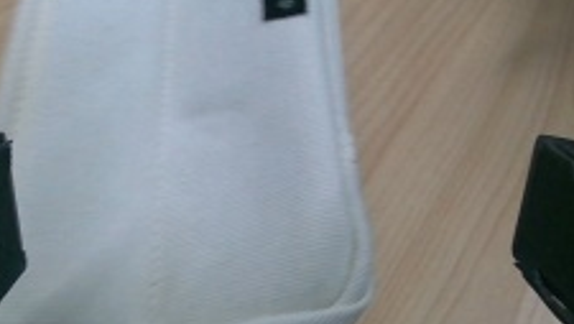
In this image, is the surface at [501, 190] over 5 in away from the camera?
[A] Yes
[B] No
A
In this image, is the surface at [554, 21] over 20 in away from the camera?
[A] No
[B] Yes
A
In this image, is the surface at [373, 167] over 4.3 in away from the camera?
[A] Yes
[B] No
A
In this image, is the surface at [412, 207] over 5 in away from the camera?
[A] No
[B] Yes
B
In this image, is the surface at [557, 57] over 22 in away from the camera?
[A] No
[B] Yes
A
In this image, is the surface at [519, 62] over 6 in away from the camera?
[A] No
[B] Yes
B
